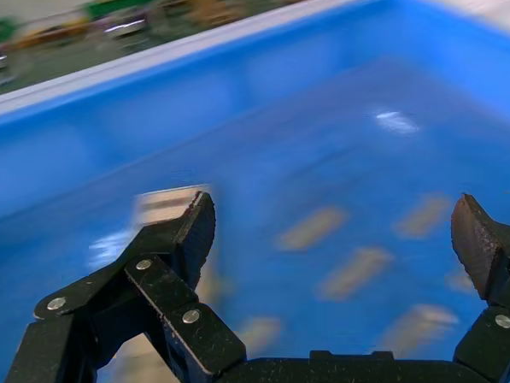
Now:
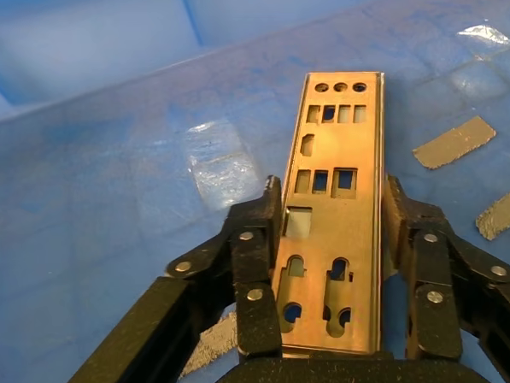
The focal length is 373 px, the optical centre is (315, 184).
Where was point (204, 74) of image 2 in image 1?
[124, 194]
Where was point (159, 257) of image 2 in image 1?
hidden
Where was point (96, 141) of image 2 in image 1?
[27, 263]
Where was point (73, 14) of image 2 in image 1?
[6, 160]
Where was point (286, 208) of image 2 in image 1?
hidden
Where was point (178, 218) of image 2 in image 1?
hidden
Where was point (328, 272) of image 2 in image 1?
hidden
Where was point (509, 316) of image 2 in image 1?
on the gripper
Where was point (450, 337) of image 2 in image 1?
on the gripper
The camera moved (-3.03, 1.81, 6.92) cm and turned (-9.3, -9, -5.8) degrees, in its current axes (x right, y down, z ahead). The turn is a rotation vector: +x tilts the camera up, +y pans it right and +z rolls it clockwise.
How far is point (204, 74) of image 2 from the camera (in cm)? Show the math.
Same point in image 1: (124, 194)
Lens distortion: small
Without the rotation = (124, 194) rotated by (9.3, 9, 5.8) degrees = (194, 119)
Parallax in y = 119 - 74 = 45 px
Pixels from centre = 119 - 184 = -65 px
Depth = (focal length * move down - pixels from centre * move ahead) / parallax = (373 * 1.81 - (-65) * 6.92) / 45 = (675.13 - (-449.8)) / 45 = 1124.93 / 45 = 25.0 cm
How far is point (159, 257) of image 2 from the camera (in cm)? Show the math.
Same point in image 1: hidden, so can't triangulate
Depth: about 17.2 cm
